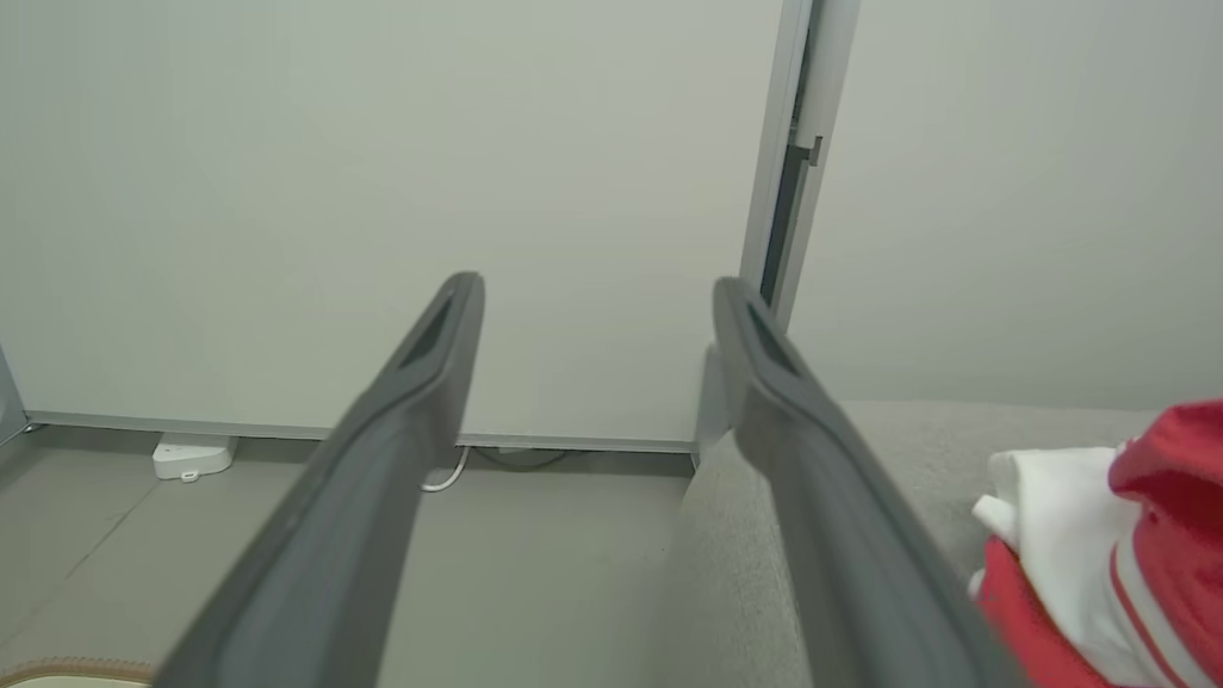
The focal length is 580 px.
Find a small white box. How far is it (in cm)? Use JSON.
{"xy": [192, 456], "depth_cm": 77.4}
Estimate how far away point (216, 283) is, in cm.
68.7
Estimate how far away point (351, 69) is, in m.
0.599
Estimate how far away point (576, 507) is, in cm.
77.9
